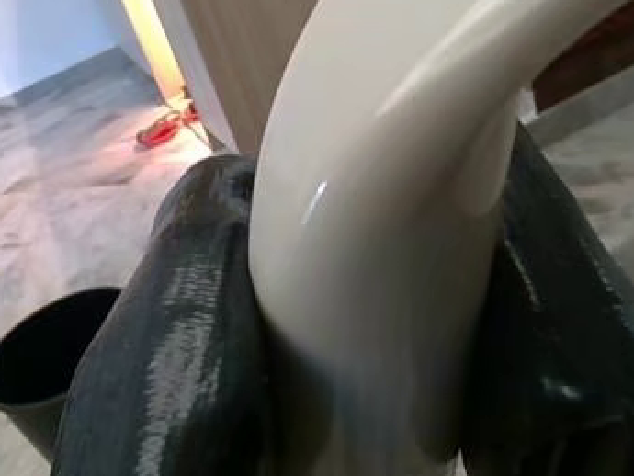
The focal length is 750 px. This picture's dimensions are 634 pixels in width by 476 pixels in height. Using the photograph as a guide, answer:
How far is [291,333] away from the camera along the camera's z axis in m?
0.065

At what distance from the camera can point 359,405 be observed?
0.222 ft

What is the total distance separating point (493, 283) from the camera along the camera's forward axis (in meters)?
0.068

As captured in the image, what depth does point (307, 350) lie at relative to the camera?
0.065 meters

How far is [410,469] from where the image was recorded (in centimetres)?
7.6

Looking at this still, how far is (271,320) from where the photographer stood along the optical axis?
6.6 cm
